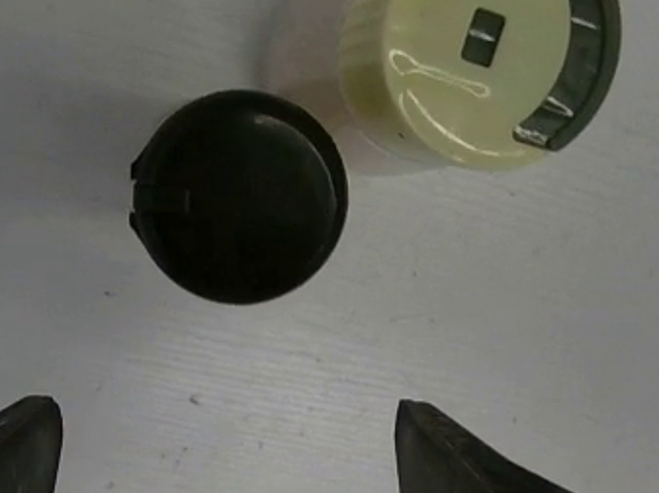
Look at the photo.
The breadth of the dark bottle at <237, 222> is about 1.6 inches.
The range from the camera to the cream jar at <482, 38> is 5.5 inches.
